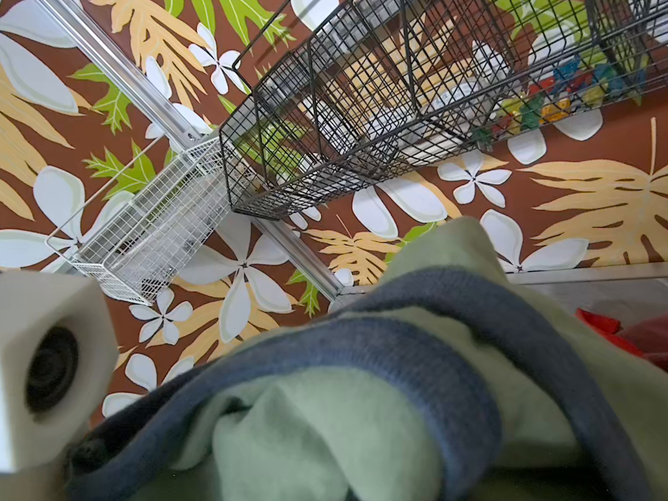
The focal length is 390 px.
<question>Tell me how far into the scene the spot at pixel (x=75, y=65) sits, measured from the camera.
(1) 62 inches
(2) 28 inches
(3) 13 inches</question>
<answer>(2)</answer>
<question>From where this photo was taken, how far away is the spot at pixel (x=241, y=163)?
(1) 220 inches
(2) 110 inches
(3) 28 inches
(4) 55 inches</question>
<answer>(3)</answer>
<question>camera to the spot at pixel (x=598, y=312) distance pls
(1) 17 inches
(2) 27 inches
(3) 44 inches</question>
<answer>(1)</answer>
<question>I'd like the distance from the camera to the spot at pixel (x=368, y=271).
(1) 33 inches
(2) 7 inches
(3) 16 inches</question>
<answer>(1)</answer>
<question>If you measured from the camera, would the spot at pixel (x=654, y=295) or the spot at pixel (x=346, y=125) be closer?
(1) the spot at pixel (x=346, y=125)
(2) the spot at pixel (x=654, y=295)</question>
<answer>(2)</answer>
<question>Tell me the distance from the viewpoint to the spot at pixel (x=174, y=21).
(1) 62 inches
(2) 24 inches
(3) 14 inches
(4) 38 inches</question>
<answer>(2)</answer>
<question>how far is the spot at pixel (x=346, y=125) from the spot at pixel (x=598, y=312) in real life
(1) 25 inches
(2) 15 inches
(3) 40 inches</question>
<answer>(2)</answer>
